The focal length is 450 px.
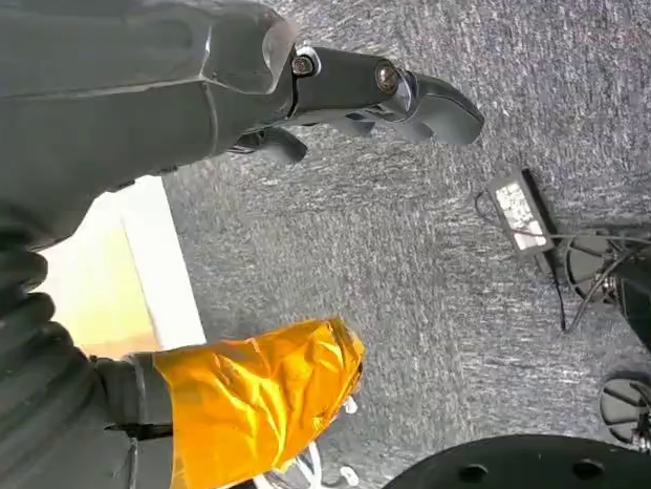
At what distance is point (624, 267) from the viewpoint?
0.465 metres

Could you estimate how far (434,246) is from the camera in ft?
2.409

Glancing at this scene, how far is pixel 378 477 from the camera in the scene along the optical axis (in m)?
0.979

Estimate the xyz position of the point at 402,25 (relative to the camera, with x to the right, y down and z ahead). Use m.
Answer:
(0.118, -0.335, 0.678)

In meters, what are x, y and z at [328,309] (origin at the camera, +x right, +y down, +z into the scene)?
(0.009, 0.138, 0.965)

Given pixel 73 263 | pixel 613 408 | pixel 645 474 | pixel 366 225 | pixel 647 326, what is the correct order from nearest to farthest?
pixel 645 474
pixel 647 326
pixel 613 408
pixel 366 225
pixel 73 263

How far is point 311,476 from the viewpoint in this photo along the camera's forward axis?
1.115 meters

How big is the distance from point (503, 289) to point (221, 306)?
2.711 ft

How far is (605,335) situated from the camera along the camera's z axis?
579 millimetres

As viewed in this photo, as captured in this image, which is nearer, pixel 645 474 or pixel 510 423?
pixel 645 474

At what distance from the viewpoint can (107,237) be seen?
48.46 inches

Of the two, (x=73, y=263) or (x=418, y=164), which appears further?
(x=73, y=263)

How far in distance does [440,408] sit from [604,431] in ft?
0.920

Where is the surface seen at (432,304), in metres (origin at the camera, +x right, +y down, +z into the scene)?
(0.187, 0.105, 0.771)

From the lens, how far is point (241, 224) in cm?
110.4

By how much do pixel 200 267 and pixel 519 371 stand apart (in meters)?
0.909

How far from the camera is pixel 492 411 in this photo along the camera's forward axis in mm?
742

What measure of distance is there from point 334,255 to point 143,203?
0.676m

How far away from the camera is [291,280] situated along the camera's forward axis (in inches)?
40.33

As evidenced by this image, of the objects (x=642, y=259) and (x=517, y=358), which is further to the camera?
(x=517, y=358)

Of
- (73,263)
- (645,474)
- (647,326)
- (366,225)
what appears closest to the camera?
(645,474)

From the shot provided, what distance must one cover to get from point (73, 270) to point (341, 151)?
77.7 cm

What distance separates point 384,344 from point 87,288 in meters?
0.796
